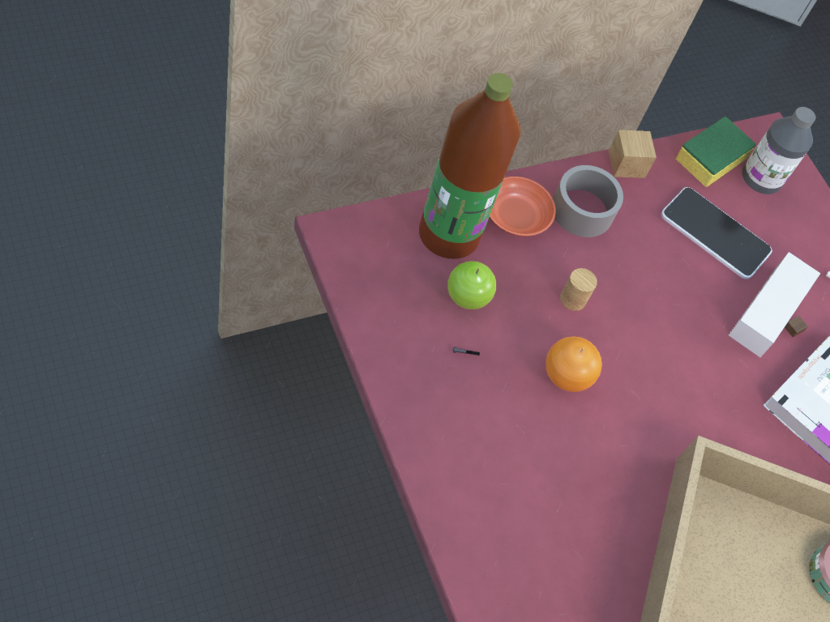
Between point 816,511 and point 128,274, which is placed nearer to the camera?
point 816,511

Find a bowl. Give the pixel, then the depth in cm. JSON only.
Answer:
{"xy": [523, 207], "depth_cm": 163.3}

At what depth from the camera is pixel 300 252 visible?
217.8 centimetres

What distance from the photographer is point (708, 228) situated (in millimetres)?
1665

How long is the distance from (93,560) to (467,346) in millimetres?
965

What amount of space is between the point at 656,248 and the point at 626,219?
2.41 inches

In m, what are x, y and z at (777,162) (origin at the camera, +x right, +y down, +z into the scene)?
(0.532, -0.218, 1.667)

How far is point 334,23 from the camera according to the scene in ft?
5.46

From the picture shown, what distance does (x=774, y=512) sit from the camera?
4.757 feet

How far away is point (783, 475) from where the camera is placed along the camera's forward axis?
1397 millimetres

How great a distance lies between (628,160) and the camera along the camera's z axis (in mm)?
1665

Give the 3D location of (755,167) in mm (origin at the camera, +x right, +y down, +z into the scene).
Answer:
(511, -216, 1702)

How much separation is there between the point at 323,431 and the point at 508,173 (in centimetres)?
82.8

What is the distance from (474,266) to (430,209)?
98 millimetres

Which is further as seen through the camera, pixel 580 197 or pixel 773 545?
pixel 580 197

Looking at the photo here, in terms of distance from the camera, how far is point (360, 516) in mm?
2207

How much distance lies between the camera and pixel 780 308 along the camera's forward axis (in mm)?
1569
